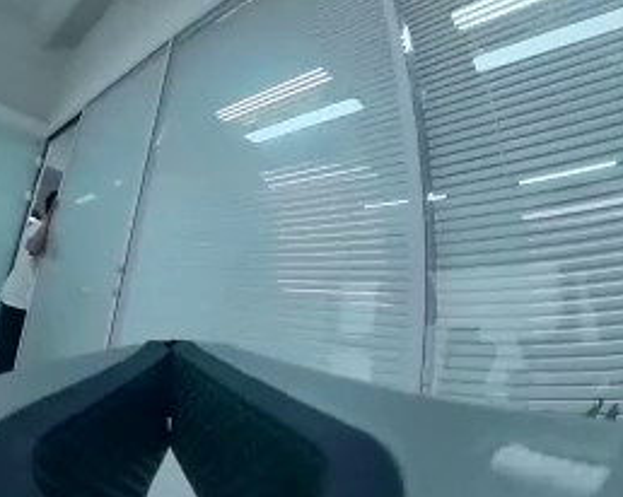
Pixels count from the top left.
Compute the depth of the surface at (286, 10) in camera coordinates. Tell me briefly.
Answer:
Looks like 1.16 m.
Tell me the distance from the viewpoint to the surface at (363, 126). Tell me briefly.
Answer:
Depth: 0.91 m.
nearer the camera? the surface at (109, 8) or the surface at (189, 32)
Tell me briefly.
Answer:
Going with the surface at (189, 32).
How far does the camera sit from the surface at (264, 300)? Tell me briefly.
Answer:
0.97 m.
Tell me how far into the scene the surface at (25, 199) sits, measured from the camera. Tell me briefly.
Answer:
About 2.60 m.
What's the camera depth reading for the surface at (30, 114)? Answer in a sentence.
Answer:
It's 2.59 m away.
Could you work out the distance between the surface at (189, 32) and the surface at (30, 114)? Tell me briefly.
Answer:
Approximately 2.34 m.
